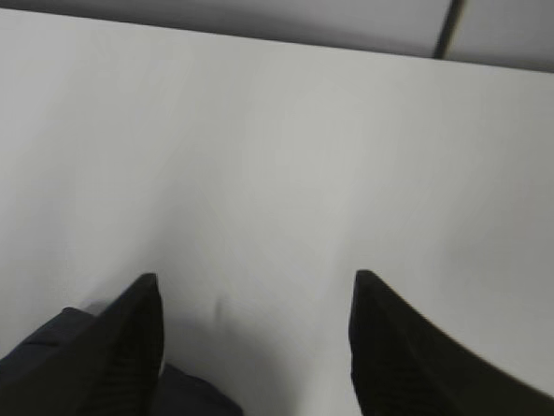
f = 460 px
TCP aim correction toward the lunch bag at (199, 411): 27 mm to the left, then 124 mm down
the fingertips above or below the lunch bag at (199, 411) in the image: above
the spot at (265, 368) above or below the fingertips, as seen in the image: below
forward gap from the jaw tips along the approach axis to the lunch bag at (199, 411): 77 mm
